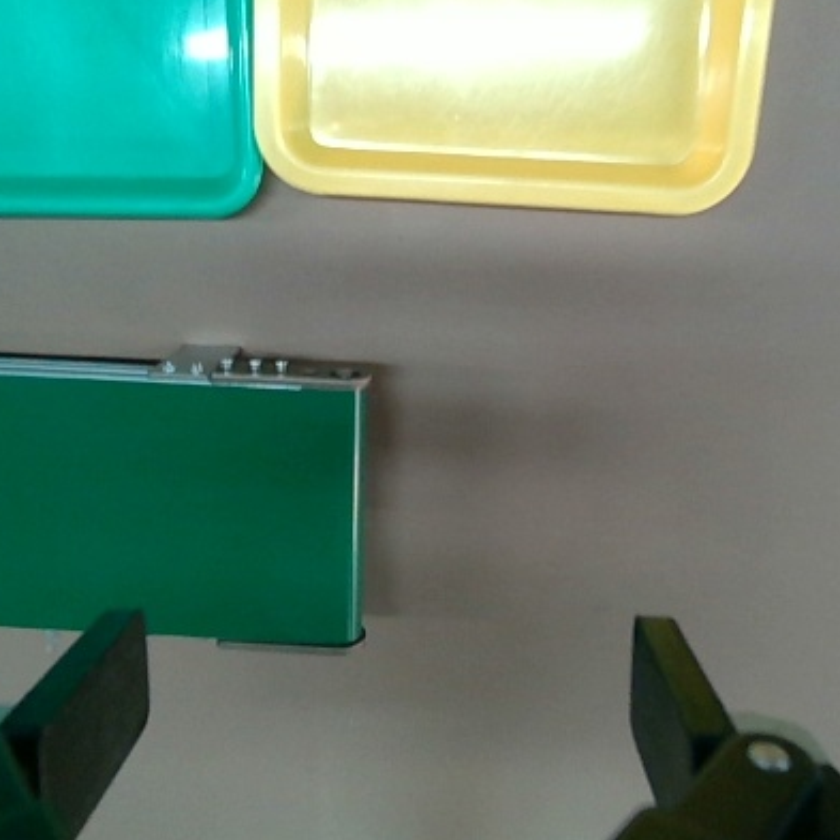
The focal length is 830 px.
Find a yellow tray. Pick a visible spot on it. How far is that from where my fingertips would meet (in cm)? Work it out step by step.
Where the fingertips would meet: pixel (397, 636), depth ~ 16.4 cm
Yellow tray: pixel (516, 9), depth ~ 44.7 cm
Forward = object depth - fingertip depth = 44.7 - 16.4 = 28.3 cm
Right of the fingertips ~ 4.5 cm
Down from the fingertips ~ -23.6 cm
Straight-line distance = sqrt(forward**2 + right**2 + down**2) = sqrt(28.3**2 + 4.5**2 + (-23.6)**2) = 37.1 cm
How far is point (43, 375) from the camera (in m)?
0.431
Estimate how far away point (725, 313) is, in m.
0.484
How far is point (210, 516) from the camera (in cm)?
44.8
